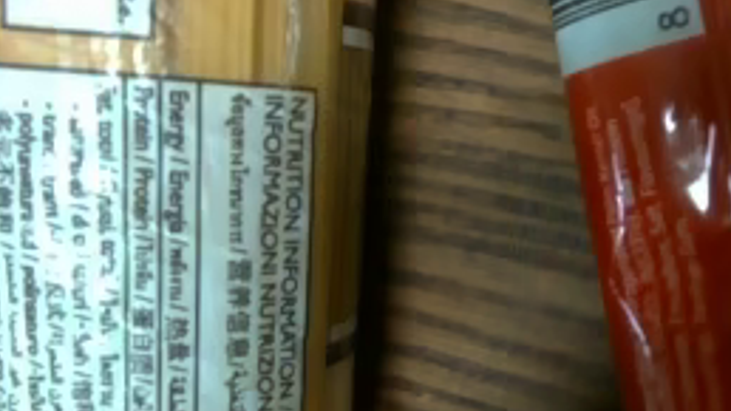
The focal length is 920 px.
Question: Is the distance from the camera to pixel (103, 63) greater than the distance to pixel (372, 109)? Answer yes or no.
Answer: no

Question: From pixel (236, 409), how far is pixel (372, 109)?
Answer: roughly 35 mm

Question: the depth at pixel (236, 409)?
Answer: roughly 80 mm

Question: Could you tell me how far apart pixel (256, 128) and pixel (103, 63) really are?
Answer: roughly 12 mm

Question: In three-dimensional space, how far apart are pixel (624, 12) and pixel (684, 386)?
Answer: roughly 30 mm

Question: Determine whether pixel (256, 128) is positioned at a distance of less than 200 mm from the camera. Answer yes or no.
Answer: yes

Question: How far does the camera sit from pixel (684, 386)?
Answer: roughly 69 mm

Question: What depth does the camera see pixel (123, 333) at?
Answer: roughly 78 mm

